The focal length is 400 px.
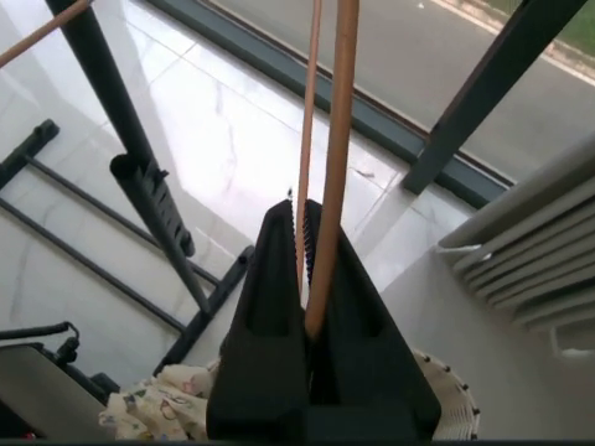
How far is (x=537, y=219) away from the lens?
0.828 m

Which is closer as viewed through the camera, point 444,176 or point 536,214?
point 536,214

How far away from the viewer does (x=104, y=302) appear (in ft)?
3.384

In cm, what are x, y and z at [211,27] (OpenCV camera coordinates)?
(-26.6, -60.0, 121.0)

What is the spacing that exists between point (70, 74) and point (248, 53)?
1.896ft

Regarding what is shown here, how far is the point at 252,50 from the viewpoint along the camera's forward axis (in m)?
1.199

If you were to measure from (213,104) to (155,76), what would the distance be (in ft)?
0.715

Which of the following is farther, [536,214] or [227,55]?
[227,55]

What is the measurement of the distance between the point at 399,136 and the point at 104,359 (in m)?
0.999

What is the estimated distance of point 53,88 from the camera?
47.24 inches

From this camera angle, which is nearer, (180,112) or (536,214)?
(536,214)

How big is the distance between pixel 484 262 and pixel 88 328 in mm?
1020

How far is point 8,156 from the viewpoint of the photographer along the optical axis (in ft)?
3.652

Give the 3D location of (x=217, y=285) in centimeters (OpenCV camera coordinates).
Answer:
(-21.2, 16.4, 104.6)

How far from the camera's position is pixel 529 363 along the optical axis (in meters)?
1.091

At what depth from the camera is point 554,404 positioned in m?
1.067

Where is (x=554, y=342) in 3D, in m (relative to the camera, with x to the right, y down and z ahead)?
(0.651, 0.305, 1.074)

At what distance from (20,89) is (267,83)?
783mm

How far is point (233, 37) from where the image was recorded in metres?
1.207

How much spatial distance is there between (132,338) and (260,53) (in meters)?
0.889

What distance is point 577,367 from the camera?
1.086 m
